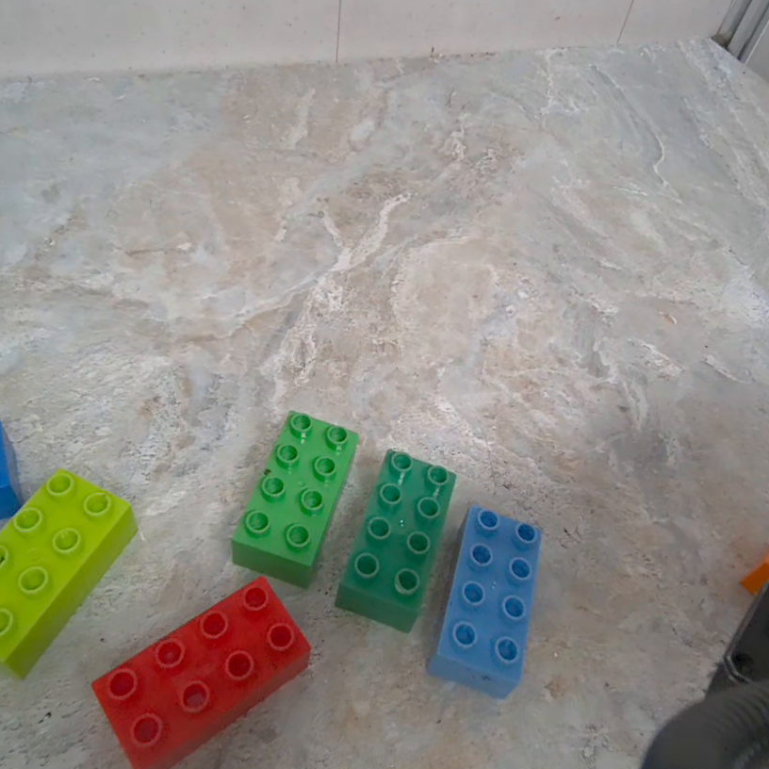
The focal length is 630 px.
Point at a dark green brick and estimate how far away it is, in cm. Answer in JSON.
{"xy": [382, 591], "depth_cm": 23.1}
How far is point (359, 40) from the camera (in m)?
0.509
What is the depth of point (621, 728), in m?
0.234
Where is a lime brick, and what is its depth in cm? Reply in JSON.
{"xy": [36, 572], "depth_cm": 21.0}
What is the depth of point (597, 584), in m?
0.266
